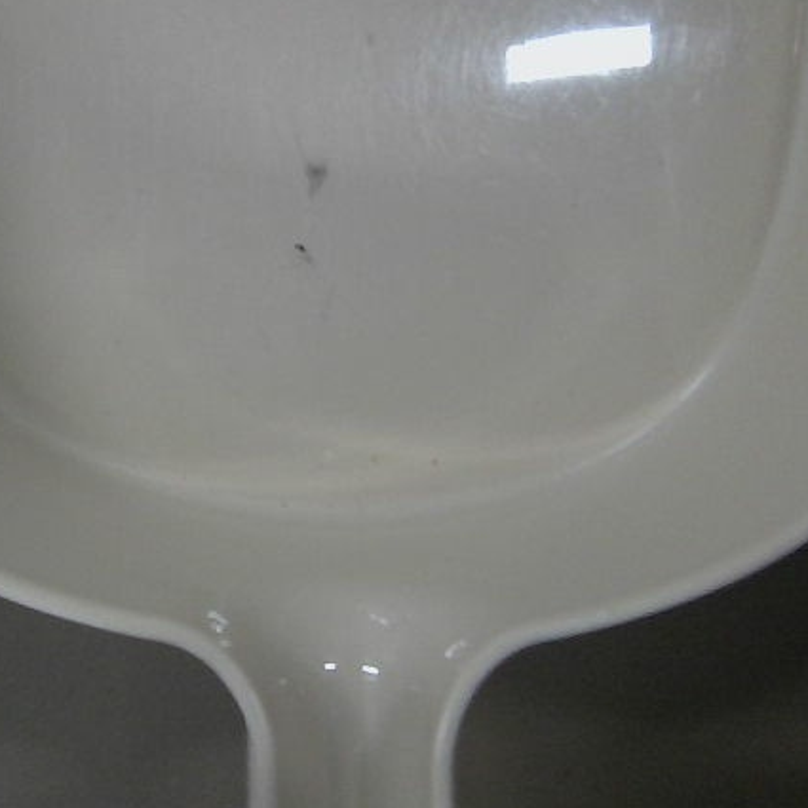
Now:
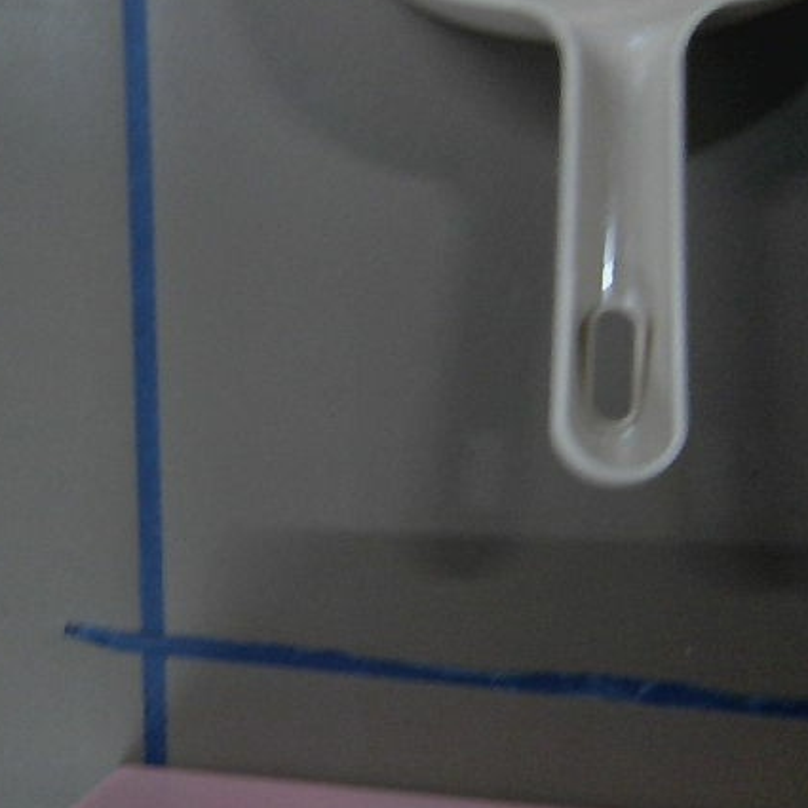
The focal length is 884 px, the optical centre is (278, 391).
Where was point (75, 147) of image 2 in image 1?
out of view
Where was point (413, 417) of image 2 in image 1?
out of view
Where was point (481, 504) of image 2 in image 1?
out of view
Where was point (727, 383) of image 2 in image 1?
out of view
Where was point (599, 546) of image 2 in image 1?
out of view
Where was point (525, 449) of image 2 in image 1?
out of view
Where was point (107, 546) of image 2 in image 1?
out of view
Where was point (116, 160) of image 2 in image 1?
out of view
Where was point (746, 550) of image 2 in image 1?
out of view
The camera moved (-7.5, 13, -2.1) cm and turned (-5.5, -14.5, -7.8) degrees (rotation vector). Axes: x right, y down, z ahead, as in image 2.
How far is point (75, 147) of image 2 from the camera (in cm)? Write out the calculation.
Match in image 1: out of view, so can't triangulate
Depth by eye ≈ 34.2 cm
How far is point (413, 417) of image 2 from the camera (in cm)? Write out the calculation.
Match in image 1: out of view, so can't triangulate
Depth by eye ≈ 31.6 cm
